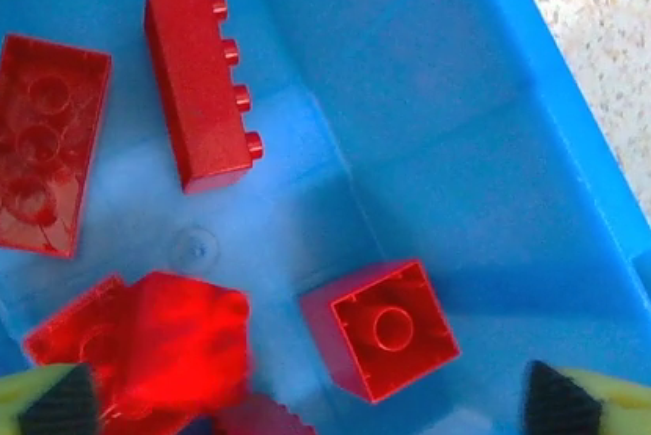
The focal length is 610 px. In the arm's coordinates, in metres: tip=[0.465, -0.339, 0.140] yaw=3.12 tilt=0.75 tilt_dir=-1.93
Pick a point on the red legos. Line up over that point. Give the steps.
Red legos: pixel (201, 98)
Spot straight below the gripper: (230, 361)
Error right in the image ≈ -0.010 m
Error up in the image ≈ 0.078 m
Image right, in the arm's axes = (cos(yaw), sin(yaw)) = (cos(3.12), sin(3.12)) = (-1.000, 0.022)
Image up, in the arm's axes = (-sin(yaw), cos(yaw)) = (-0.022, -1.000)
Move = error right · image right + error up · image up = -0.010 · (-1.000, 0.022) + 0.078 · (-0.022, -1.000) = (0.008, -0.078) m
Goal = tip + move = (0.465, -0.339) + (0.008, -0.078) = (0.473, -0.417) m
Length of the move = √(0.008² + (-0.078)²) = 0.078 m
Already lined up (within 0.02 m)? 0.078 ≥ 0.02, so no
